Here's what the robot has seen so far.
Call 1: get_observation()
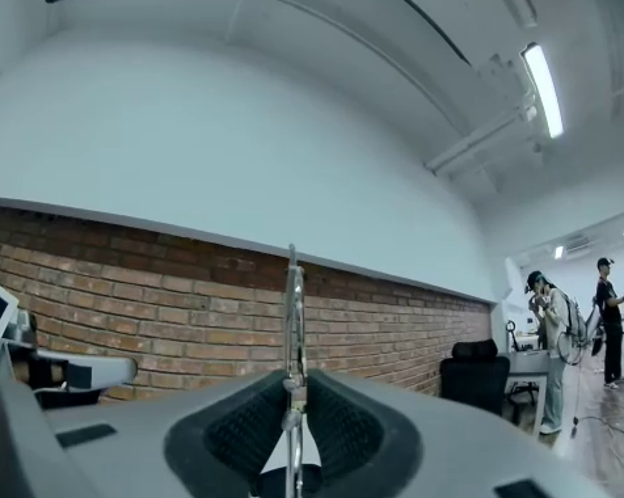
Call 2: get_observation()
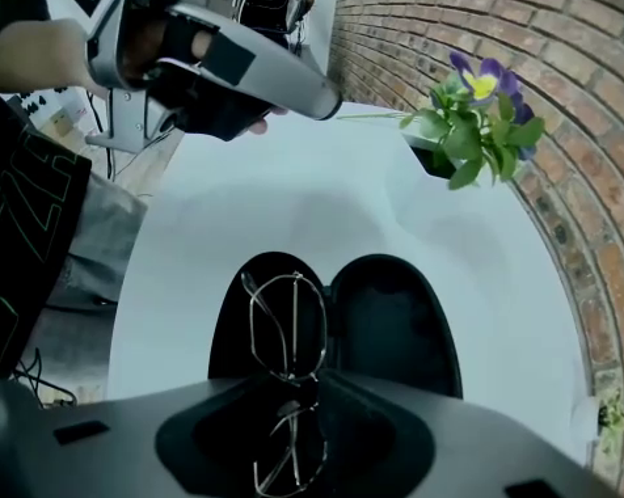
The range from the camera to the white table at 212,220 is 17.9 cm.
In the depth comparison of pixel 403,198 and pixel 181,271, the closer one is pixel 181,271.
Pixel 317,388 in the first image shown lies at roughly 8.4 cm from the camera.
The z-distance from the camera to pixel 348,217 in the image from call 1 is 100.3 cm.
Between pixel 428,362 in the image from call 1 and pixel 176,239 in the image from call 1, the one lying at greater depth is pixel 428,362 in the image from call 1.
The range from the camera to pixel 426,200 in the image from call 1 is 164.6 cm.
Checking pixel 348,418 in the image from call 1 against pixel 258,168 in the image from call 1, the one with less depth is pixel 348,418 in the image from call 1.
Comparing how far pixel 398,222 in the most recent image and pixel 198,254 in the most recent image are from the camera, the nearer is pixel 198,254 in the most recent image.
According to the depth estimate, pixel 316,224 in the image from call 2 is 18.6 cm from the camera.
